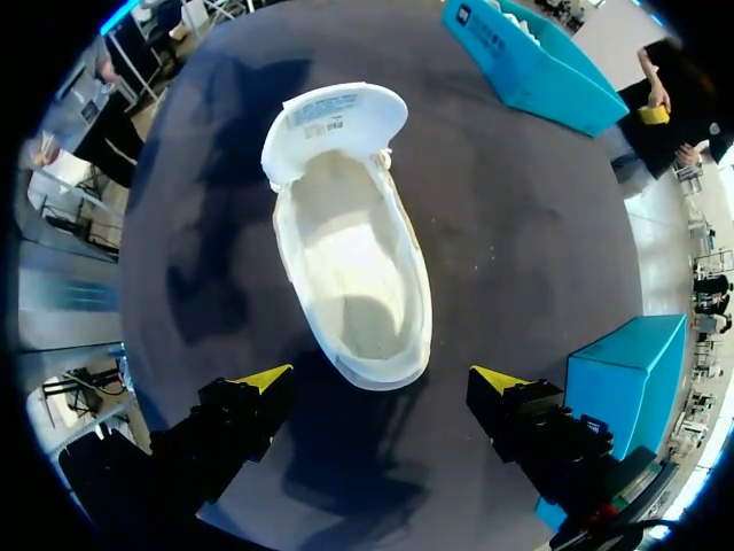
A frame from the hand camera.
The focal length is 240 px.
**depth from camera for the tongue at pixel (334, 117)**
Approx. 98 millimetres

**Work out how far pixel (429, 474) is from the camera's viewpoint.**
Approx. 226 millimetres

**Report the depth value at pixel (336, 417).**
Approx. 222 millimetres

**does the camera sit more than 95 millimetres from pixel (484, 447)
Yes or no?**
Yes

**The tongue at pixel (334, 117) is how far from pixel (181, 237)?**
Approx. 256 millimetres

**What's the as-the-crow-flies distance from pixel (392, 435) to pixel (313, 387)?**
Approx. 102 millimetres

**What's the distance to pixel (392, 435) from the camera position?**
Approx. 227 millimetres

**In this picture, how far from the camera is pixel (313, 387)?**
Approx. 223 millimetres

